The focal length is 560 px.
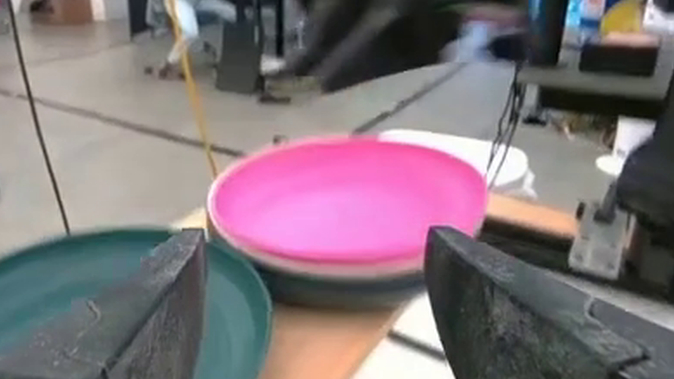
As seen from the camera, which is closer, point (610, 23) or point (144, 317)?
point (144, 317)

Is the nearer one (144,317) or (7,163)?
(144,317)

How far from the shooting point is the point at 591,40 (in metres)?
0.991

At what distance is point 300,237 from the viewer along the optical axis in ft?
1.345

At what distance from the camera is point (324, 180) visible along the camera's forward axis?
1.534ft

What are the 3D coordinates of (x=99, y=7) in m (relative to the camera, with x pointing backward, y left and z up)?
(-5.972, 2.691, 2.061)

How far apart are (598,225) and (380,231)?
18.09 inches

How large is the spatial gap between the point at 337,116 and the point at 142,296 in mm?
3623

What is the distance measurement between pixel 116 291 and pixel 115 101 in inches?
165.03

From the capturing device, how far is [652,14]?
106.0 centimetres

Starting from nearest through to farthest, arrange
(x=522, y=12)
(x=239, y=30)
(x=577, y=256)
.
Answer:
(x=522, y=12), (x=577, y=256), (x=239, y=30)

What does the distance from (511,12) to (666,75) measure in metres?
0.823

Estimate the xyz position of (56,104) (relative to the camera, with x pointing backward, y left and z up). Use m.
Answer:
(-3.785, 2.016, 0.606)

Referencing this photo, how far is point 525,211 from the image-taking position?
803 mm

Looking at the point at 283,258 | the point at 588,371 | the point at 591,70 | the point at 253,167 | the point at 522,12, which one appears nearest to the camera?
the point at 588,371

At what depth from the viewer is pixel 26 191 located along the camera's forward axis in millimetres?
2607

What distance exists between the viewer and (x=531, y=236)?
29.24 inches

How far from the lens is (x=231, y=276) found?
34.1 cm

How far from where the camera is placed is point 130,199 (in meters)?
2.573

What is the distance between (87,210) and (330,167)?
7.496 feet

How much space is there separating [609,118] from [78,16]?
21.112 feet

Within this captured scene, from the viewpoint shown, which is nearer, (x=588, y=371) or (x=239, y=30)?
(x=588, y=371)

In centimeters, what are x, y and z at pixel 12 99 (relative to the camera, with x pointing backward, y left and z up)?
(-388.8, 241.8, 66.8)
